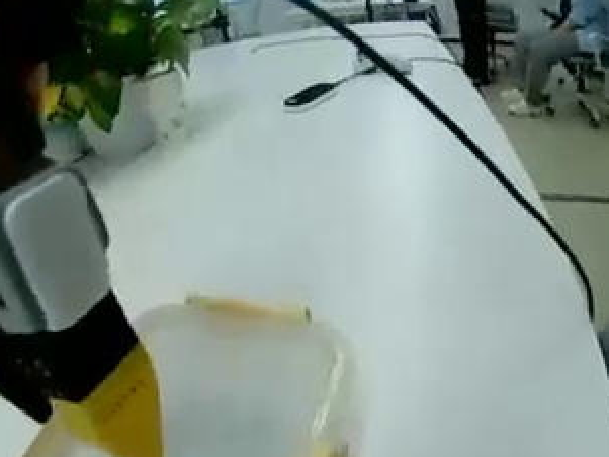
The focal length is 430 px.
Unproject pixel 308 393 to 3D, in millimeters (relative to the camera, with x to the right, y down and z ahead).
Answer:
(3, 92, 228)

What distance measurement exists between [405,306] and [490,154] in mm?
262

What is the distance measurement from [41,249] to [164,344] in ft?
0.73

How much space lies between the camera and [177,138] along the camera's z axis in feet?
2.20

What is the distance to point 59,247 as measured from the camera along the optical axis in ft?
0.26

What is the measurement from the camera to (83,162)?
70.9 centimetres

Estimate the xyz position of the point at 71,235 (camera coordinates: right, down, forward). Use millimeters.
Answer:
(-50, 0, 83)

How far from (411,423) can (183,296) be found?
7.89 inches

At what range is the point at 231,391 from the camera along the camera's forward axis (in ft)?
0.78

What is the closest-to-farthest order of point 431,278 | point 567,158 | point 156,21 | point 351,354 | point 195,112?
point 351,354
point 431,278
point 156,21
point 195,112
point 567,158

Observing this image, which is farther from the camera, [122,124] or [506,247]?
[122,124]

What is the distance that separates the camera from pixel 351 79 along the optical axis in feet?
2.62

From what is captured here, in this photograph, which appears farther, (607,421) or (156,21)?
(156,21)

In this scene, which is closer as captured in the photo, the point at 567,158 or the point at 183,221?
the point at 183,221

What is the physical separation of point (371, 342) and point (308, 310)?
0.174 ft

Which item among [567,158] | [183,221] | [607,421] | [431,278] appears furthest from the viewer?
[567,158]

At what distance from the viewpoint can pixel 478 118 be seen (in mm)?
547

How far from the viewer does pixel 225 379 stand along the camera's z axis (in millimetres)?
246

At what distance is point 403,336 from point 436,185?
20.0 cm

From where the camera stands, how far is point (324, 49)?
3.838 feet

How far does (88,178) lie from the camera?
622 millimetres

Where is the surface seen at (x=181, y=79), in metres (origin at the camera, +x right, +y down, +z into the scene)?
(-0.190, -0.242, 0.634)

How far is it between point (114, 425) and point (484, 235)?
303 mm
